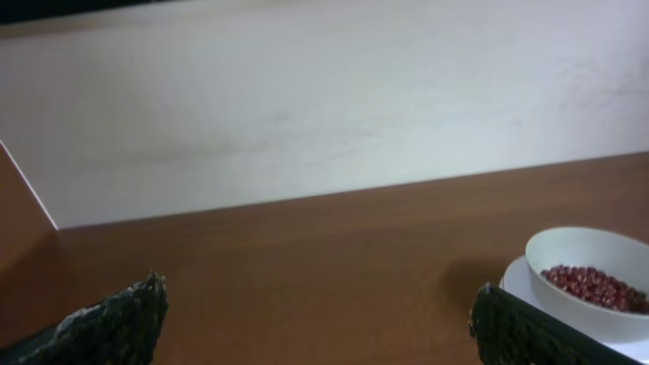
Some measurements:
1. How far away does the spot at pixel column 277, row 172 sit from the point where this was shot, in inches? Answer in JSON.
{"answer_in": 26.0}
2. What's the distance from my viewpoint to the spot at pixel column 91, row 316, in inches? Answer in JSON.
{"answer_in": 2.7}
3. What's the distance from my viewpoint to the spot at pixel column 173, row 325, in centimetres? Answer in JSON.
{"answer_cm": 41.0}
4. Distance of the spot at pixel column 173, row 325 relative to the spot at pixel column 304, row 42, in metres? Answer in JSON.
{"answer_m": 0.473}
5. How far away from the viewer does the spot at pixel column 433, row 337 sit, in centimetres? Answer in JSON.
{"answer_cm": 35.4}
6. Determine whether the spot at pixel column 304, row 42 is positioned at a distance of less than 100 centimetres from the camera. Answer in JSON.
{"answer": true}
